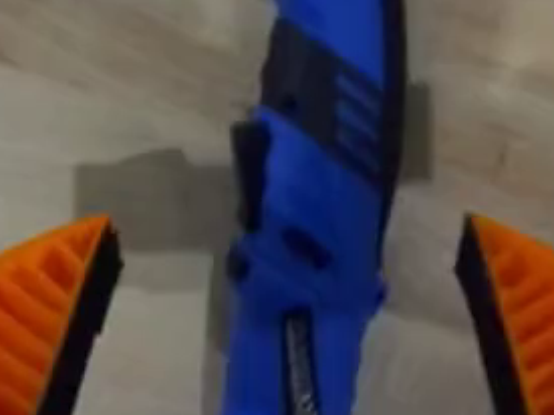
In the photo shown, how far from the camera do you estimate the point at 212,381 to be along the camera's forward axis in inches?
11.21

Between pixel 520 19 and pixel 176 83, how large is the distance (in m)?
0.123

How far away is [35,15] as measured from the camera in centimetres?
24.9

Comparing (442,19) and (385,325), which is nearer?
(442,19)

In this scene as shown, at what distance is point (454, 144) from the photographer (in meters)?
0.269

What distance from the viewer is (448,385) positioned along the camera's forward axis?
11.48 inches

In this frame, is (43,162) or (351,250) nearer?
(351,250)

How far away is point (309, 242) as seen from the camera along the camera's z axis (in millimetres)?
234

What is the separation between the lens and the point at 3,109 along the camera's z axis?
25.6 centimetres

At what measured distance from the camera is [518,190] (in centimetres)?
27.5

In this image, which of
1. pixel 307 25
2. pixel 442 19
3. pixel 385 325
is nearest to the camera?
pixel 307 25

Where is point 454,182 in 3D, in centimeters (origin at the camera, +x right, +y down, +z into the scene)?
(6.5, -0.9, 27.2)

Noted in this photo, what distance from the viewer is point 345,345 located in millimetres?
242

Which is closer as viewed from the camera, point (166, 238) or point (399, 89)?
point (399, 89)

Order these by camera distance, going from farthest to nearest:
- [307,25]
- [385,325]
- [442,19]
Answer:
[385,325] > [442,19] > [307,25]

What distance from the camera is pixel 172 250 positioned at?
0.890ft

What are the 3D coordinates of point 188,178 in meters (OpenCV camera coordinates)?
(-0.032, -0.010, 0.266)

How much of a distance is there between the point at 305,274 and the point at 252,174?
1.43 inches

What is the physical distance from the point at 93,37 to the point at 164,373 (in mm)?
128

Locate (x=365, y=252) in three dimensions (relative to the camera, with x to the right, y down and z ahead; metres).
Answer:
(0.029, 0.015, 0.239)

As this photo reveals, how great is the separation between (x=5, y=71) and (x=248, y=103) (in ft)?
0.277

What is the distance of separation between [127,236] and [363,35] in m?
0.112

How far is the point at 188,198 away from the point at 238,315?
5.0 centimetres
